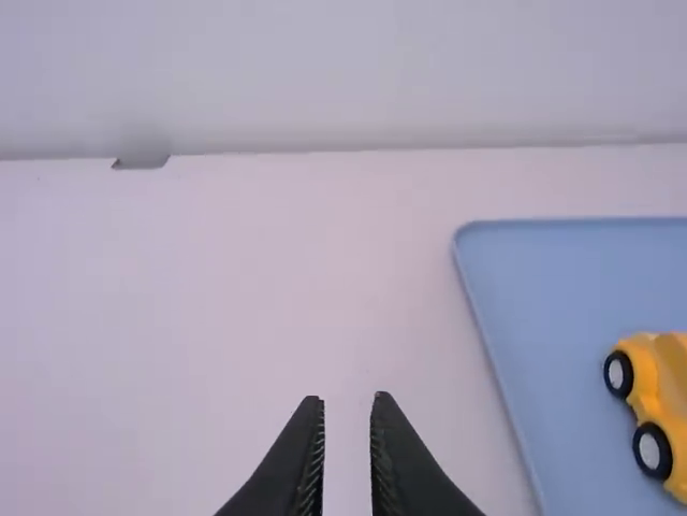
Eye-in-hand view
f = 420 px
Measure the gap from the fingertips to the blue tray near (556, 289). Report lengths in cm. Answer: The separation between the fingertips and the blue tray near (556, 289) measures 29.8 centimetres.
What's the left-right separation from the fingertips to the yellow car near (645, 366), in cm? Answer: Seen from the wrist camera, the yellow car near (645, 366) is offset from the fingertips by 17.3 centimetres right.
Would the yellow car near (645, 366) remain out ahead of the end effector after it moves 15 centimetres forward? Answer: Nope.
